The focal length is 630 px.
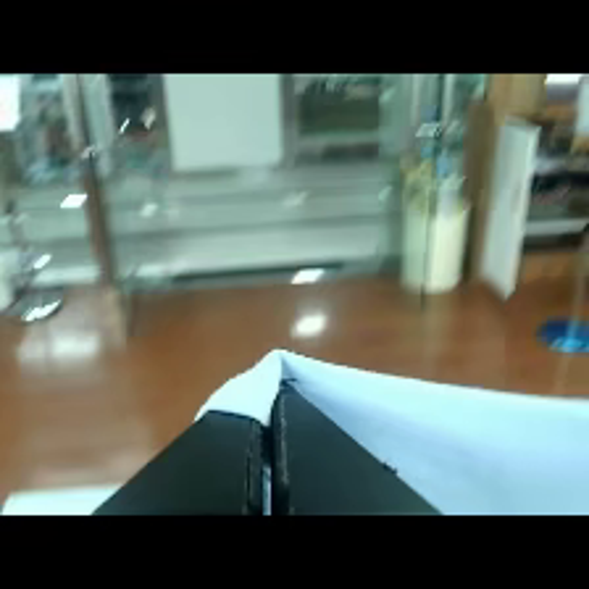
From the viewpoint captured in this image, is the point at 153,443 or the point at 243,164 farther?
the point at 243,164

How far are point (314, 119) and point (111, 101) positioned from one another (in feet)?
2.136

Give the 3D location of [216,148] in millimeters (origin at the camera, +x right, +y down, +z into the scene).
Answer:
(-190, -517, 2092)

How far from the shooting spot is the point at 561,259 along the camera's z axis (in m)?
2.164

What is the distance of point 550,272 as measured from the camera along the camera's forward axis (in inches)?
85.95

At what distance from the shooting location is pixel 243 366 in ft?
5.857

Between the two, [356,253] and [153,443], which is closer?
[153,443]

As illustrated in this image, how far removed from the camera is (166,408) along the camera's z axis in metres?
1.627

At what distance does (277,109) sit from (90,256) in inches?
31.69

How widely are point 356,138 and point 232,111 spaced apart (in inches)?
16.78

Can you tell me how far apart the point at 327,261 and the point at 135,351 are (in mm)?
799

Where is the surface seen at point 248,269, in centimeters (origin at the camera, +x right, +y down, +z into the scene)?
(-9.5, -12.8, 230.1)

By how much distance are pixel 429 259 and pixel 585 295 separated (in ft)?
1.673

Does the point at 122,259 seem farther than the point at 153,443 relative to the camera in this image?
Yes

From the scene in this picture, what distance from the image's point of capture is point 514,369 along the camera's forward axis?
1.719 meters

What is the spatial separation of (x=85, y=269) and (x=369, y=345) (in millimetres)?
1021

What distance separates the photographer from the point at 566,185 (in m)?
2.126

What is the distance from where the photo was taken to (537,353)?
70.37 inches

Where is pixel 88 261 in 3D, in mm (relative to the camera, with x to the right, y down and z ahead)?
(-644, -149, 2184)

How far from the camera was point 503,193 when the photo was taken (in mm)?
2051

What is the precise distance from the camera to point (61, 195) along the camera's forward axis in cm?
206.3
